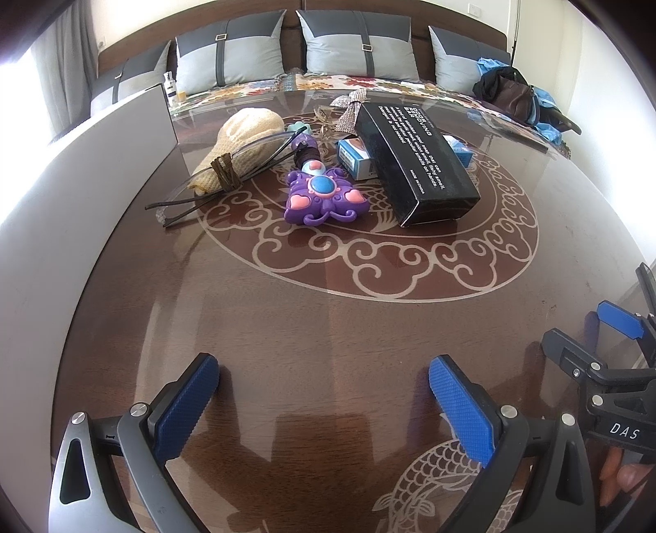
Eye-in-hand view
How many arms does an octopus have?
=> Eight
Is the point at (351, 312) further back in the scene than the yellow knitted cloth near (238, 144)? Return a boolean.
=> false
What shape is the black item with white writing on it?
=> A rectangular box
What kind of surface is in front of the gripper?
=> It is a shiny brown surface with pale decorative patterns.
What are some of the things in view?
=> Black box, purple toy, cream bundle, pillows, gripper jaws
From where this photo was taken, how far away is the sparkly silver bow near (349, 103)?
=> It's 20 cm away.
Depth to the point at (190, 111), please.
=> 40 cm, roughly.
